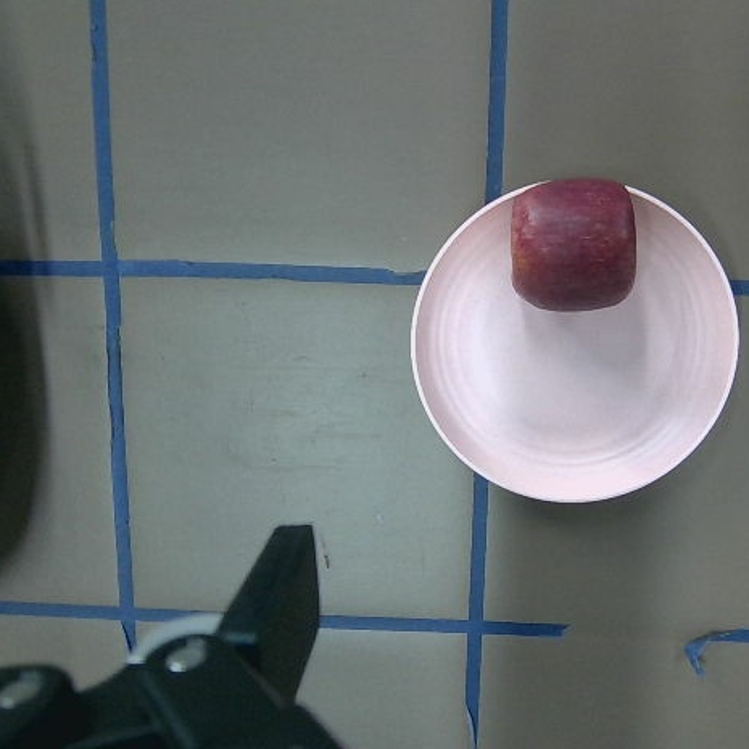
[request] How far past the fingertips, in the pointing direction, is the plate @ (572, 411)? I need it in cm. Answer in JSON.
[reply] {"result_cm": 31.6}
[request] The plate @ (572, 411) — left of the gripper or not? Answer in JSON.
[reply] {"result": false}
